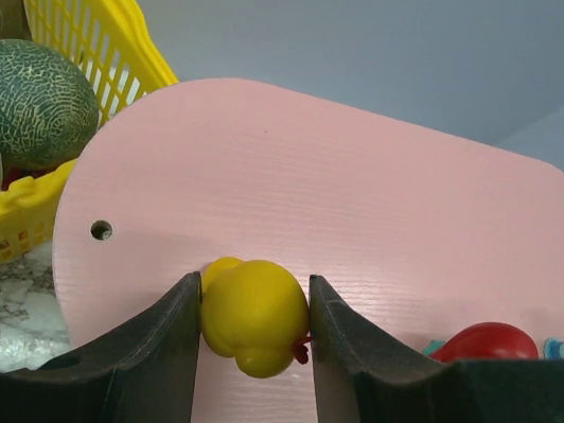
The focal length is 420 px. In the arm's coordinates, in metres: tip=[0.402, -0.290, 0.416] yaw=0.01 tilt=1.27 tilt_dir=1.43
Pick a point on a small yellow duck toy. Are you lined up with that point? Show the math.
Small yellow duck toy: at (253, 304)
Where the gripper would land if it went straight down: (256, 285)
Error right in the image ≈ -0.007 m
Error up in the image ≈ -0.010 m
Image right, in the arm's axes = (cos(yaw), sin(yaw)) = (cos(0.01), sin(0.01)) = (1.000, 0.010)
Image up, in the arm's axes = (-sin(yaw), cos(yaw)) = (-0.010, 1.000)
Move = error right × image right + error up × image up = -0.007 × (1.000, 0.010) + (-0.010) × (-0.010, 1.000) = (-0.007, -0.010) m
New position = tip + move = (0.402, -0.290) + (-0.007, -0.010) = (0.395, -0.300) m
Length of the move = √((-0.007)² + (-0.010)²) = 0.012 m
Lined up (within 0.02 m)? 0.012 < 0.02, so yes
